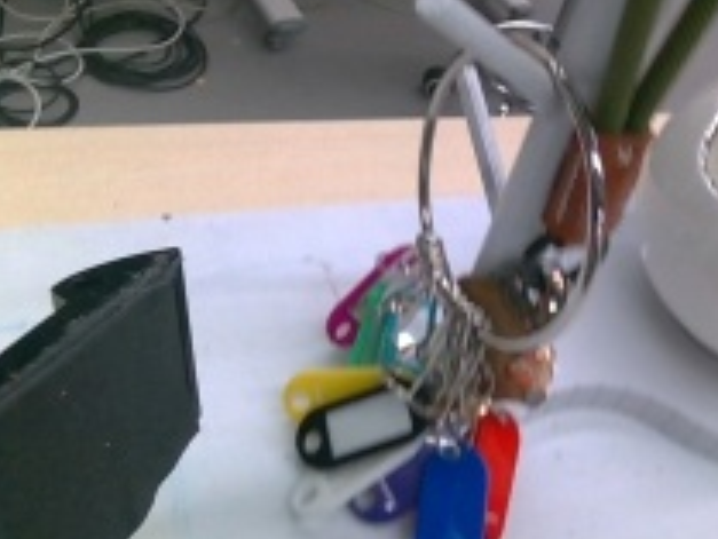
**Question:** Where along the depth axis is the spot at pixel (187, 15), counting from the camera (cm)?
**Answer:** Around 155.0cm.

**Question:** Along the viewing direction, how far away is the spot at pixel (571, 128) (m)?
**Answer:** Roughly 0.176m.

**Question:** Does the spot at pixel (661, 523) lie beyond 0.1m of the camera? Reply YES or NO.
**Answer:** YES

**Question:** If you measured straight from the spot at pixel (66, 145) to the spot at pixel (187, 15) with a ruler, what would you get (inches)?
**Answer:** Best guess: 50.7in.

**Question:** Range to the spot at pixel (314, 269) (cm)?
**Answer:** Maybe 31.2cm.

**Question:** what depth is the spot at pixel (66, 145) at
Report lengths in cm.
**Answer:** Approximately 36.3cm.

